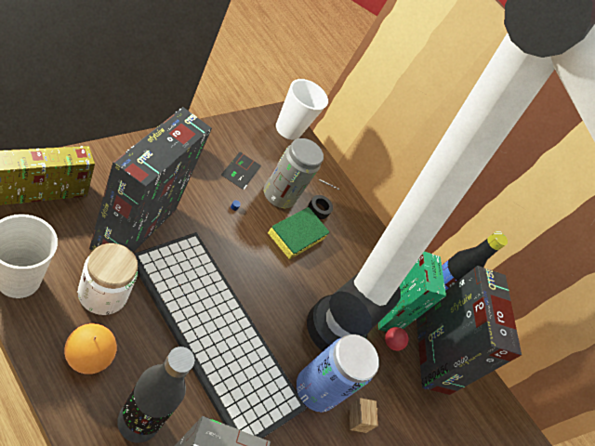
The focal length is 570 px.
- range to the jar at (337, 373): 83.7 cm
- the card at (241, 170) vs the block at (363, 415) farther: the card
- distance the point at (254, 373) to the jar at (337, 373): 14.6 cm
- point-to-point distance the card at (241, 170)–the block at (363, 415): 53.3 cm
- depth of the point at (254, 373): 90.5 cm
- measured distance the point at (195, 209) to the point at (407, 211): 44.0 cm
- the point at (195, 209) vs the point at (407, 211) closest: the point at (407, 211)
